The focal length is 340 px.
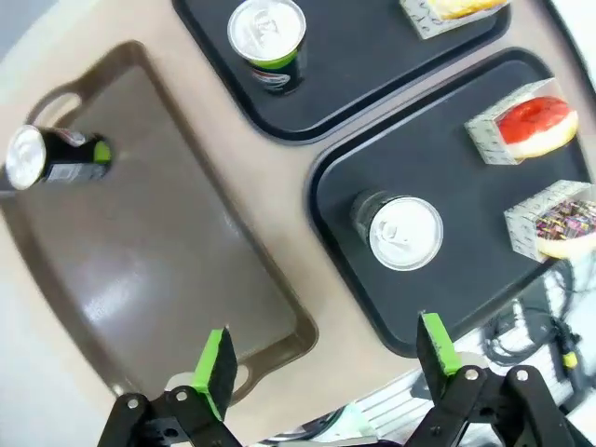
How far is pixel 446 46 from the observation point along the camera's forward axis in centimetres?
29.8

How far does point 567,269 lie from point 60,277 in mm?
839

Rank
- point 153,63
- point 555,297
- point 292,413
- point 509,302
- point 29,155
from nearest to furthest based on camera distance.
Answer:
1. point 29,155
2. point 153,63
3. point 509,302
4. point 292,413
5. point 555,297

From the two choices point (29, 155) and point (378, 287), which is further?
point (378, 287)

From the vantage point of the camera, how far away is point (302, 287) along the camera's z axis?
353mm

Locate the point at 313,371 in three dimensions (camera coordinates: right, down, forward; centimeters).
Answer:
(1.8, 16.7, 37.3)

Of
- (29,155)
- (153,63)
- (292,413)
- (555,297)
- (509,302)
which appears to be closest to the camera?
(29,155)

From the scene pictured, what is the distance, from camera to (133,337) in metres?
0.365

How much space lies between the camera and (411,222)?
21.8cm

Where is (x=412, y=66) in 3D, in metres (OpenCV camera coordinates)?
(0.117, -0.165, 0.304)

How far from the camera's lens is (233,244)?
13.47 inches

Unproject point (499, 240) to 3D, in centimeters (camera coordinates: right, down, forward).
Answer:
(23.1, 1.4, 34.0)

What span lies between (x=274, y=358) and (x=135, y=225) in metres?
0.210

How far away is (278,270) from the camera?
1.133 feet

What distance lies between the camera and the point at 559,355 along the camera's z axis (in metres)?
0.542

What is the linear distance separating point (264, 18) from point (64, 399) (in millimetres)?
579

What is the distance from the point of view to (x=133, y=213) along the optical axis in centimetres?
33.6

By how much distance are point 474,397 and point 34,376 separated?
23.97 inches

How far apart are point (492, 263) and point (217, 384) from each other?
0.349m

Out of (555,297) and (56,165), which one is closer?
(56,165)

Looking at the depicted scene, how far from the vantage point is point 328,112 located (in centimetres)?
31.6

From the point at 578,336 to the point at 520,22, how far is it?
63.9 cm

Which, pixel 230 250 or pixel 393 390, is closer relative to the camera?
pixel 230 250
